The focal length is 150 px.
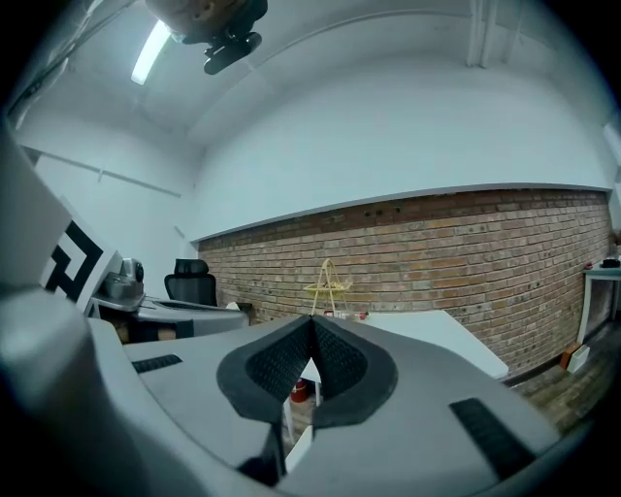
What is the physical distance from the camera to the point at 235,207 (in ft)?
4.462

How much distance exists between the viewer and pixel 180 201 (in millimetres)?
1790

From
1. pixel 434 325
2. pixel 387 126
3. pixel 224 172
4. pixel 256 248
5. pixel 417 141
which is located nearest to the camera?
pixel 434 325

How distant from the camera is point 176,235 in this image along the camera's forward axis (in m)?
1.709

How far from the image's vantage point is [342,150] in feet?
2.953

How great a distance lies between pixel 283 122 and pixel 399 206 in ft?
4.423

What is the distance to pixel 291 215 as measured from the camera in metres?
1.072

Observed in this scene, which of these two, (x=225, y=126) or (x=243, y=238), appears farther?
(x=225, y=126)

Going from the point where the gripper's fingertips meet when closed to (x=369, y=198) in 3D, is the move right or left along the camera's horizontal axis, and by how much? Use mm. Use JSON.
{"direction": "right", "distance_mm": 338}

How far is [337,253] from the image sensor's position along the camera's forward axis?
981 millimetres

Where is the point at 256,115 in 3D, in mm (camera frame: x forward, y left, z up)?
(1482, 723, 1708)

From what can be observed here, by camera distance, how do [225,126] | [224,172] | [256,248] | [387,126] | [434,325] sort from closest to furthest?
1. [434,325]
2. [387,126]
3. [256,248]
4. [224,172]
5. [225,126]

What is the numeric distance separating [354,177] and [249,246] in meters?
1.111

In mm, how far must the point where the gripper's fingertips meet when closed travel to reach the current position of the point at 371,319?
786

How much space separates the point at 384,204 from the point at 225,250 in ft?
5.474

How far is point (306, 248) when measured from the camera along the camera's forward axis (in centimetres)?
109.3

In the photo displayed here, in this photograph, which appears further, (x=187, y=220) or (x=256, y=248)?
(x=187, y=220)

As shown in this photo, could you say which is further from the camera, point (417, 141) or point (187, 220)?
point (187, 220)

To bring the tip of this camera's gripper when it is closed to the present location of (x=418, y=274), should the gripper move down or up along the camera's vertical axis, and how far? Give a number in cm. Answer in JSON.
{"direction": "down", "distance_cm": 10.7}

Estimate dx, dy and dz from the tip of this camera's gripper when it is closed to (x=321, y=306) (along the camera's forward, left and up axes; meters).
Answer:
(0.877, -0.074, -0.363)

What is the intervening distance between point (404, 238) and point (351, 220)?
0.350 metres

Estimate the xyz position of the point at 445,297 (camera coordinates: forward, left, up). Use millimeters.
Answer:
(647, -766, -291)

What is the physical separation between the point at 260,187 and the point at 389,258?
116.7 cm

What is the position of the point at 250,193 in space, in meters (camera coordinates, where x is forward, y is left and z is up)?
(1.270, 0.570, 0.494)

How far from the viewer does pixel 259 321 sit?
1222 mm

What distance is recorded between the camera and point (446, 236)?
0.684 metres

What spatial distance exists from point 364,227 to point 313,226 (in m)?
0.366
